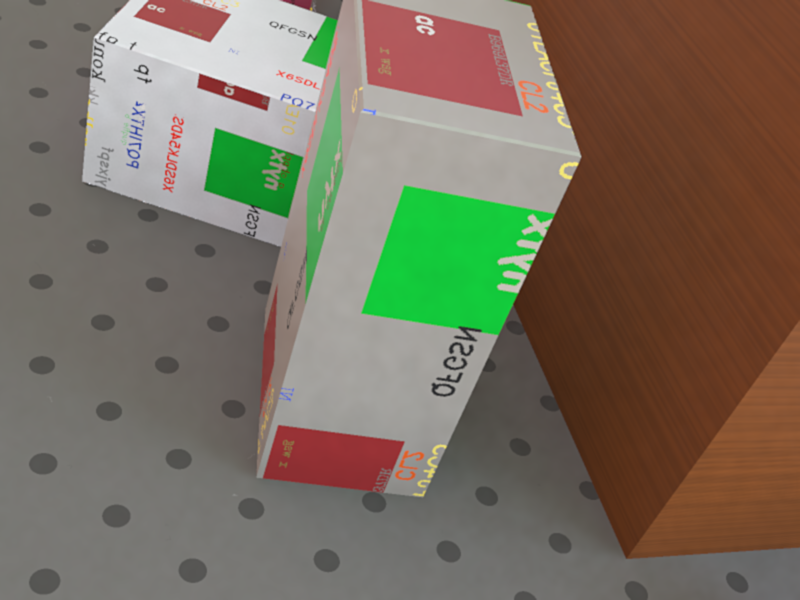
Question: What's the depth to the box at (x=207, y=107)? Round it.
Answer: about 0.45 m

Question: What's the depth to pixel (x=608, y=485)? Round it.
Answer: about 0.42 m

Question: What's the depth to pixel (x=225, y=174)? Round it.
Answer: about 0.47 m

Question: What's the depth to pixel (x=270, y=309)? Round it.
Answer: about 0.43 m

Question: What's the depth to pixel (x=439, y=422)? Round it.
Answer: about 0.37 m

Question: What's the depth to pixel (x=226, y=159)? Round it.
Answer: about 0.46 m

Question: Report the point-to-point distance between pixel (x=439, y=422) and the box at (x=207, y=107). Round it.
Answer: about 0.18 m

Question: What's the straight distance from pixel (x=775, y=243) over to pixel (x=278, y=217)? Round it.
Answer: about 0.23 m

